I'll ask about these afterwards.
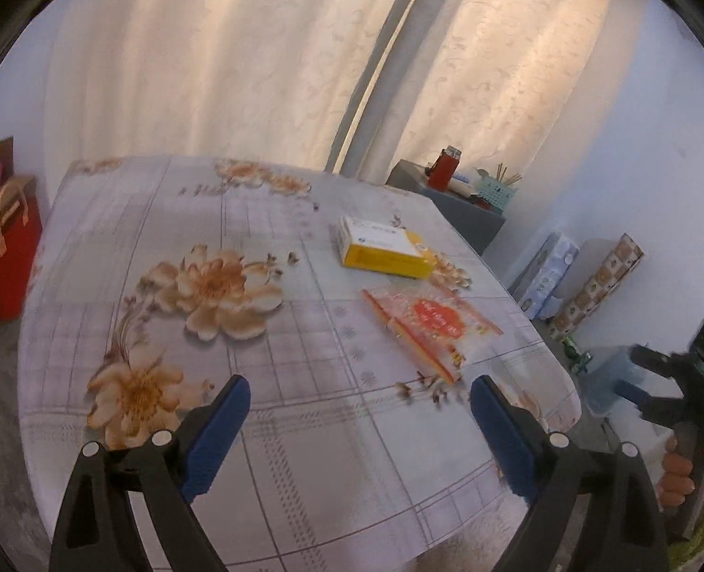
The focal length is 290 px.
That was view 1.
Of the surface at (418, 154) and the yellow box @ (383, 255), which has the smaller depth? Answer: The yellow box @ (383, 255).
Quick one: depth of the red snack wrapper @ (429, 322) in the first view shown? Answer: About 32.1 cm.
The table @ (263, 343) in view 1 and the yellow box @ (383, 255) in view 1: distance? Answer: About 18.0 cm.
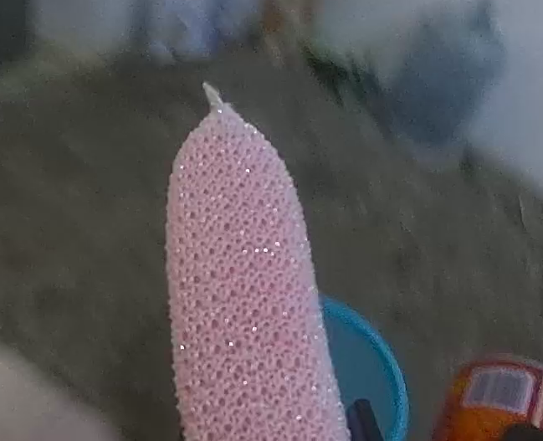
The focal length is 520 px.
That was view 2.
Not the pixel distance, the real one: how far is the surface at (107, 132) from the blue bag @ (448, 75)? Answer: About 82.9 cm.
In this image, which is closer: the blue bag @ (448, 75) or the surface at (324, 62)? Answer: The blue bag @ (448, 75).
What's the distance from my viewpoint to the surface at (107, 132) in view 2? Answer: About 104.0 cm.
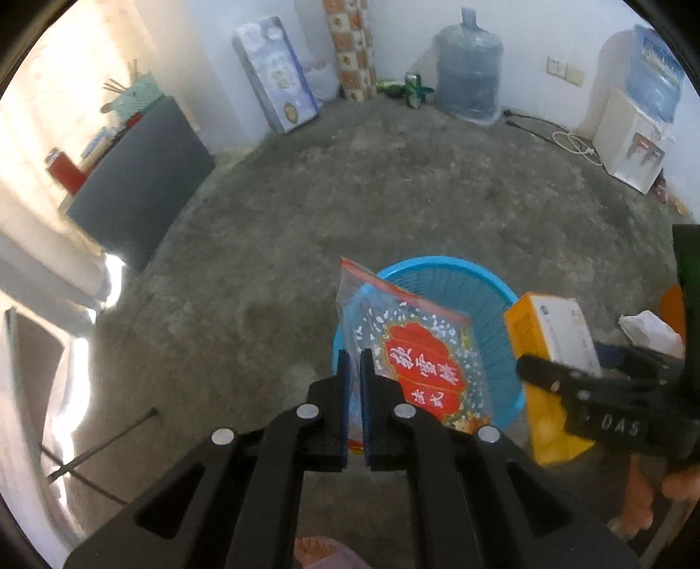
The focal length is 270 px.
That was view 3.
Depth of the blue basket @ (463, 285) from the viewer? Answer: About 34.1 cm.
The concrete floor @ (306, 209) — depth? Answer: About 70.4 cm.
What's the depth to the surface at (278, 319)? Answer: About 57.7 cm.
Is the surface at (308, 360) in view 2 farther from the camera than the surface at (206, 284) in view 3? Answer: No.
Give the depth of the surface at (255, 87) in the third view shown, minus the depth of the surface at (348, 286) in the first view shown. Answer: 44.5 cm.
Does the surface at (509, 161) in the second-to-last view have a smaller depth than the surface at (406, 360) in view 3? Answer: No.
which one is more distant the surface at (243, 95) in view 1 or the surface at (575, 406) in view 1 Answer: The surface at (243, 95) in view 1.
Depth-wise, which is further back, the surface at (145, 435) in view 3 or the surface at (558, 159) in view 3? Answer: The surface at (558, 159) in view 3.
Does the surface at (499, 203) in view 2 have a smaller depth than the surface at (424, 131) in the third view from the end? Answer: No.
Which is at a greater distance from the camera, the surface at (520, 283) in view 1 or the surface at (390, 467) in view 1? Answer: The surface at (520, 283) in view 1.
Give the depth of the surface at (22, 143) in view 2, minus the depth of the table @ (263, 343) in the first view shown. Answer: 72.5 cm.
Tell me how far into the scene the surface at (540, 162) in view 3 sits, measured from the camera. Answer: About 66.3 cm.
